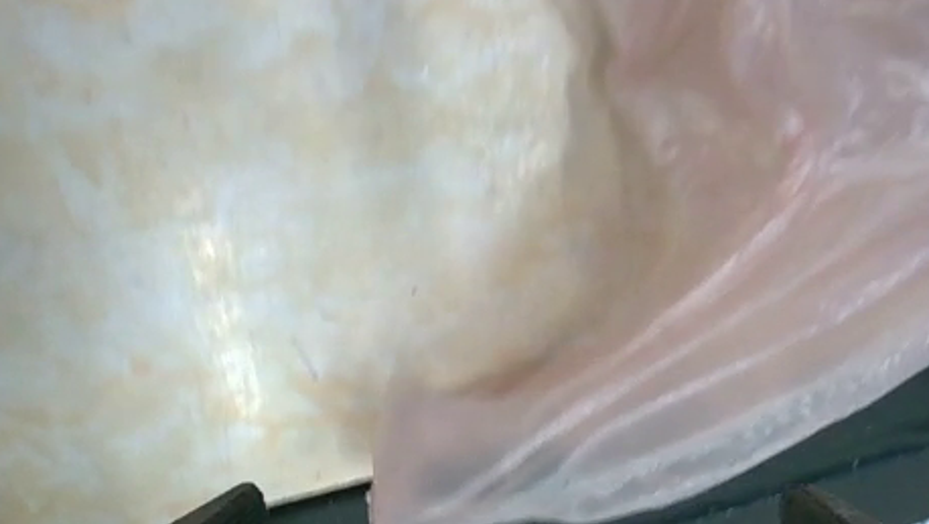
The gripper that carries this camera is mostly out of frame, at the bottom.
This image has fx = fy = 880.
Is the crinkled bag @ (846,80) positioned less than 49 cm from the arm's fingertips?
yes
